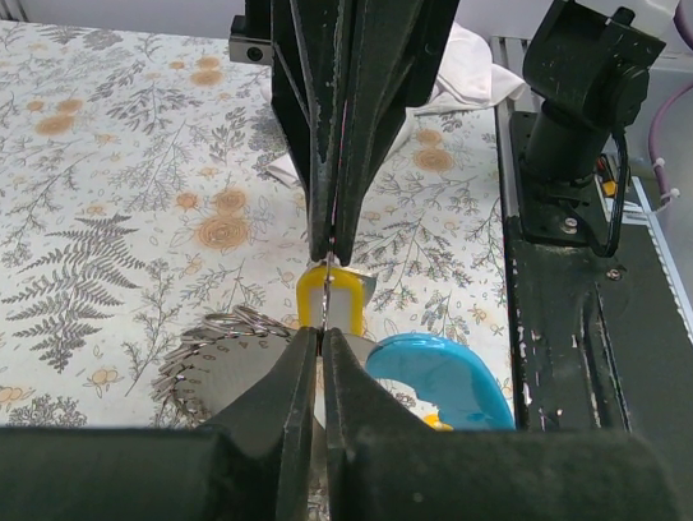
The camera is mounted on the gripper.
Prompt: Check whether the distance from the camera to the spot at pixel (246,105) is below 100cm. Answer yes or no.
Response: Yes

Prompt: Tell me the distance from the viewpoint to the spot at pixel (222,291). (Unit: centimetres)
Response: It's roughly 37.1cm from the lens.

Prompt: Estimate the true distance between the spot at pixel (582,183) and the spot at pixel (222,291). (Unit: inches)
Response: Somewhere around 12.9in.

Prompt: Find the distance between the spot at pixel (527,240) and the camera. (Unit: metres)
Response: Roughly 0.415m from the viewpoint.

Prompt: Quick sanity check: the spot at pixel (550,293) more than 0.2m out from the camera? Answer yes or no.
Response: Yes

